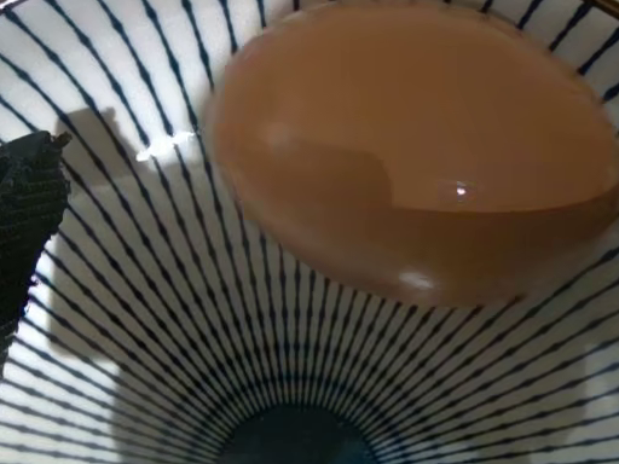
point (551,325) distance from viewpoint	14.1cm
point (440,353) to point (137,388) straight line	5.8cm
point (137,388) depth estimate	15.1cm
distance from camera to point (77,94)	13.4cm
depth reading for point (102,254)	14.5cm
